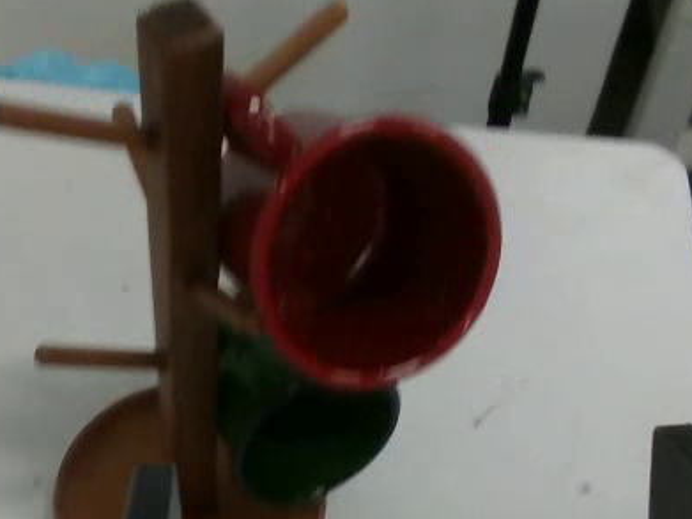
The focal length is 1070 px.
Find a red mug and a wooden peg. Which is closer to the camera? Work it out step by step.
Red mug: pixel (363, 252), depth ≈ 48.2 cm
Wooden peg: pixel (331, 16), depth ≈ 38.5 cm
Compare the depths: 38.5 < 48.2
Closer to the camera: wooden peg
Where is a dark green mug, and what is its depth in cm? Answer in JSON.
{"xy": [299, 436], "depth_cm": 55.3}
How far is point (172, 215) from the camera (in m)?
0.40
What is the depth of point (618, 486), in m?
0.61
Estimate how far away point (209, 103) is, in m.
0.37
